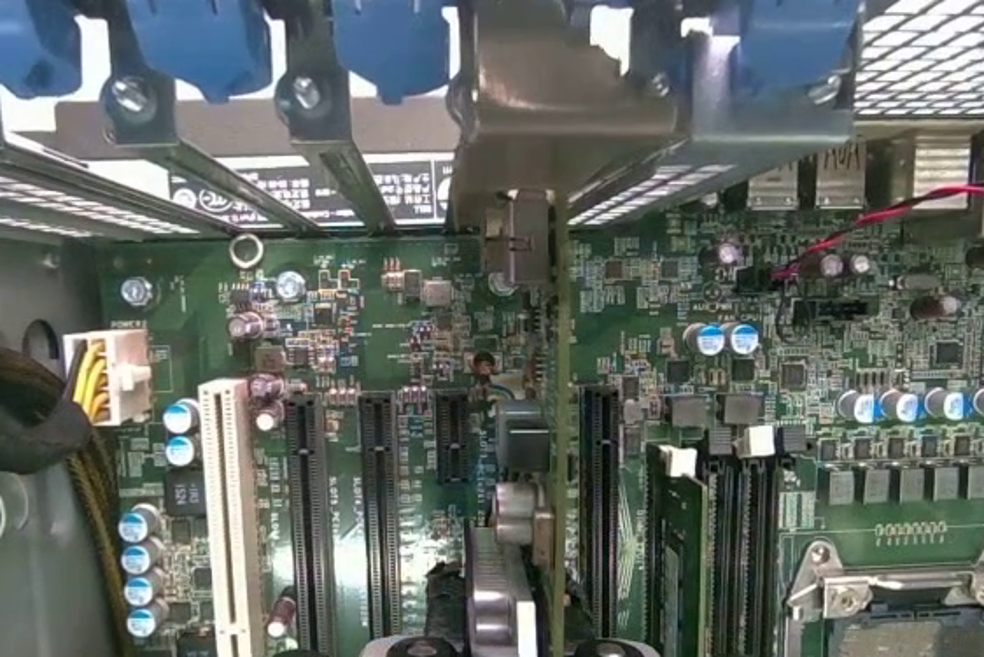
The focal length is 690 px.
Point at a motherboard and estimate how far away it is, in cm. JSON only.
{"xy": [858, 444], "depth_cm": 19.9}
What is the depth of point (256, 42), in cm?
7.0
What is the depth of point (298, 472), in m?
0.191
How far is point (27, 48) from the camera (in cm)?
6.8
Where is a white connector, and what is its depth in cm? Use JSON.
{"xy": [126, 346], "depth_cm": 17.5}
